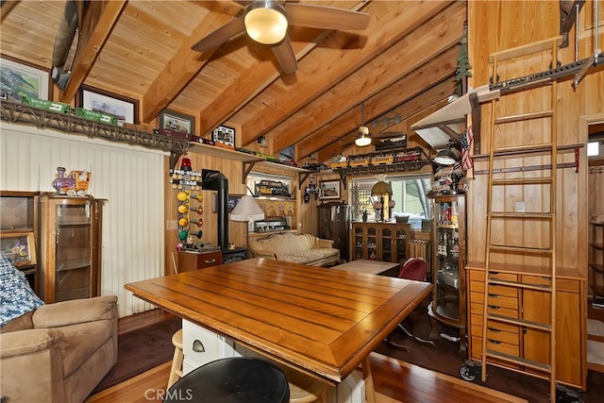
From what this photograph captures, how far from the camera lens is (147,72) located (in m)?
3.38

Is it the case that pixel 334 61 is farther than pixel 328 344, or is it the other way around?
pixel 334 61

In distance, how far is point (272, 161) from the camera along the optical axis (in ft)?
17.7

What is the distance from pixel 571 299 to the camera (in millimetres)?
2008

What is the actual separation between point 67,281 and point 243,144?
131 inches

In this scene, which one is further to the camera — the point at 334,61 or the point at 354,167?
the point at 354,167

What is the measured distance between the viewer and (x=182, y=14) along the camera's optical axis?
2785 millimetres

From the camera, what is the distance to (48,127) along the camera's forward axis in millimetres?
2773

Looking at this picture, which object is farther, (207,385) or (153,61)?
(153,61)

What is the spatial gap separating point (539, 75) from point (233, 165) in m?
4.42

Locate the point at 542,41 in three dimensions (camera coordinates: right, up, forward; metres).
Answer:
(2.02, 1.35, 2.20)

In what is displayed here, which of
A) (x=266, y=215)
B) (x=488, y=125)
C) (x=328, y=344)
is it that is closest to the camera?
(x=328, y=344)

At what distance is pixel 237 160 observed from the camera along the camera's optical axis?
16.9 feet

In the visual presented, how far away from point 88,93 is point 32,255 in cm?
194

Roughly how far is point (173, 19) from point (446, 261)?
4.11m

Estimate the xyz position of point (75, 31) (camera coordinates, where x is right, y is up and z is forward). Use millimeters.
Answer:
(-2003, 1505, 2318)

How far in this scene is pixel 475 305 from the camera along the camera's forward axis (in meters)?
2.28

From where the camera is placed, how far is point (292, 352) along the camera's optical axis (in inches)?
34.1

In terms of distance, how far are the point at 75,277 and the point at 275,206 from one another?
386 cm

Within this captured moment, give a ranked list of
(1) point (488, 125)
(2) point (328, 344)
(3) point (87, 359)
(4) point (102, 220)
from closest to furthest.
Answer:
(2) point (328, 344) < (3) point (87, 359) < (1) point (488, 125) < (4) point (102, 220)

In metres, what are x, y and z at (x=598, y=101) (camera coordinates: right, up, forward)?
(2.42, 0.82, 2.13)

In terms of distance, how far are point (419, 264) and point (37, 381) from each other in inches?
118

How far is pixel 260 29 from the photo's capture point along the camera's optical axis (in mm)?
1813
